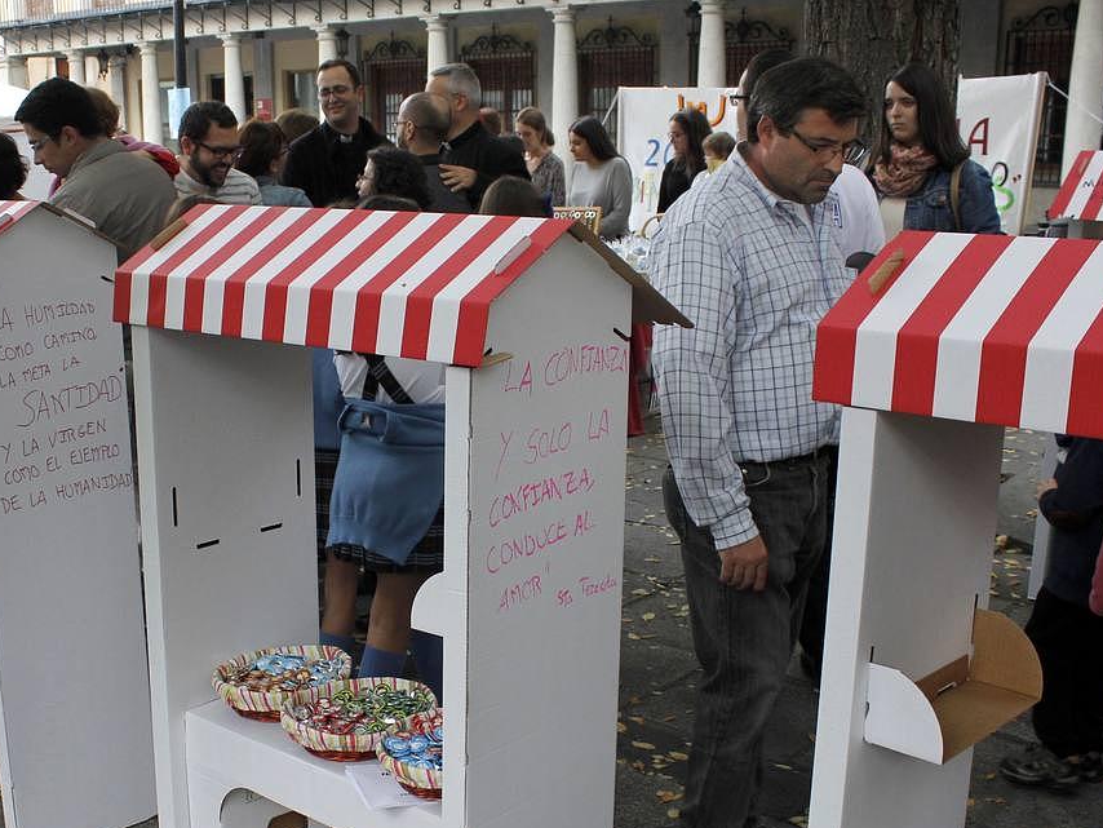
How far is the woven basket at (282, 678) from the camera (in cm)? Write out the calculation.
Edge pixels: (226, 706), (340, 648)
Actual size ≈ 28.2 cm
Apparent size = sqrt((340 - 226)^2 + (706 - 648)^2) = 128 px
Focal length ≈ 1380 px
Depth = focal length * actual size / apparent size = 1380 * 28.2 / 128 = 304.0 cm
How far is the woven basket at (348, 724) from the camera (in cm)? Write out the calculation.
Edge pixels: (281, 726), (437, 705)
Actual size ≈ 32.3 cm
Apparent size = sqrt((437 - 281)^2 + (726 - 705)^2) = 157 px
Depth = focal length * actual size / apparent size = 1380 * 32.3 / 157 = 283.9 cm
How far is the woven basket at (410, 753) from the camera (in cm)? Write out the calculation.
Edge pixels: (431, 709), (430, 801)
Actual size ≈ 17.4 cm
Apparent size = sqrt((431 - 430)^2 + (801 - 709)^2) = 92 px
Depth = focal length * actual size / apparent size = 1380 * 17.4 / 92 = 261.0 cm
